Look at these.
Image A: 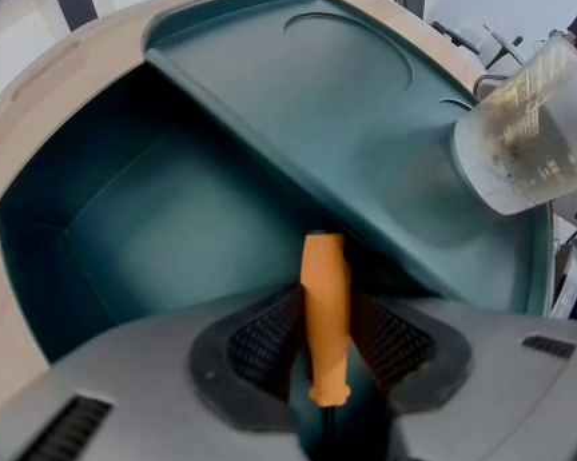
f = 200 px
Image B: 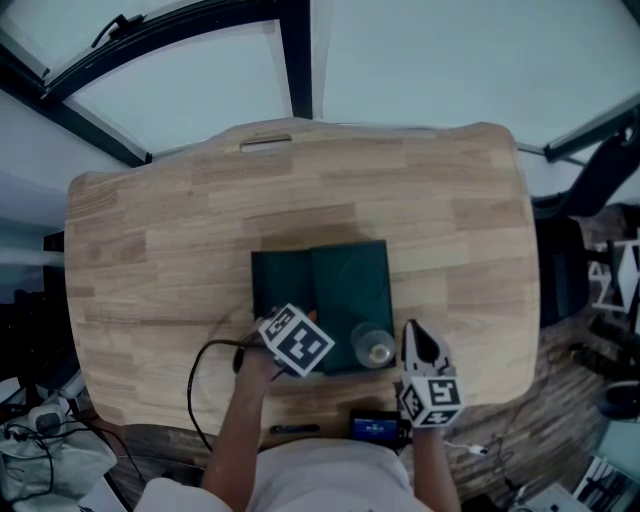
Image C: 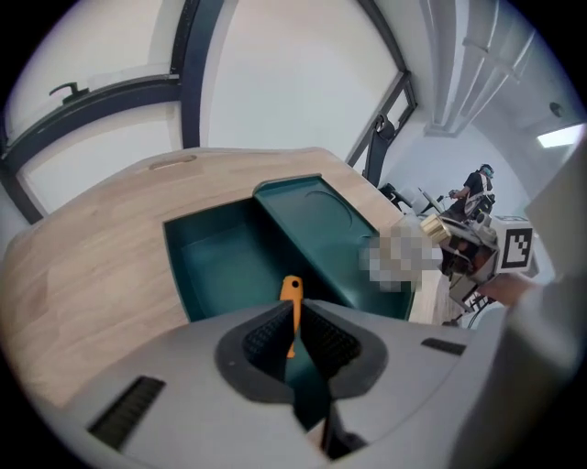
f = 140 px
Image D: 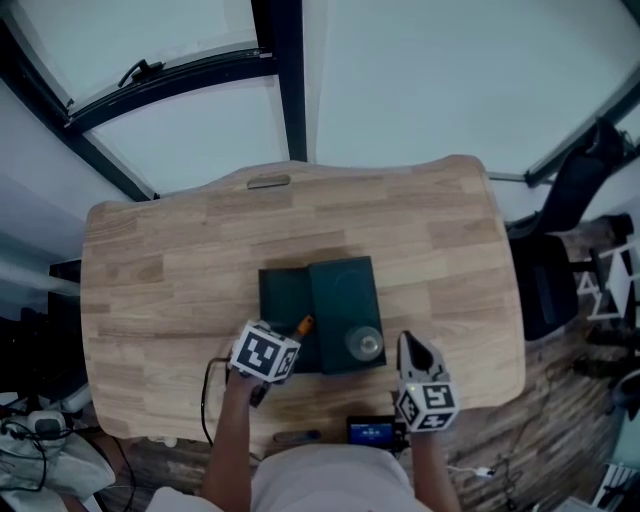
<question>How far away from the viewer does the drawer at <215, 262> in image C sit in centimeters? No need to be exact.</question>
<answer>Somewhere near 16 centimeters.</answer>
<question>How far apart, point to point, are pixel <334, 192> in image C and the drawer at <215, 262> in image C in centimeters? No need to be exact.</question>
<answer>I get 20 centimeters.</answer>
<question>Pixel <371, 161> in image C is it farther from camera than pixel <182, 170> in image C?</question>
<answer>yes</answer>
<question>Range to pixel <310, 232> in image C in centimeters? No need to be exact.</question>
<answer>16 centimeters.</answer>
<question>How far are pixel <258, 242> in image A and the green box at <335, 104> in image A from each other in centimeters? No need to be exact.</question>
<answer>roughly 8 centimeters</answer>
